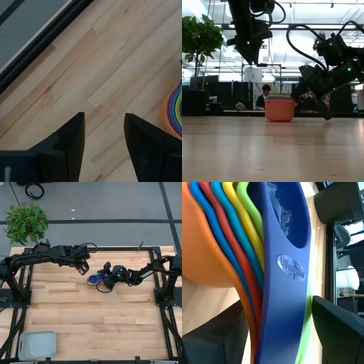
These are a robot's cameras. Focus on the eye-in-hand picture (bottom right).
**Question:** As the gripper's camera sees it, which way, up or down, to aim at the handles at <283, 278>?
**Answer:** Up.

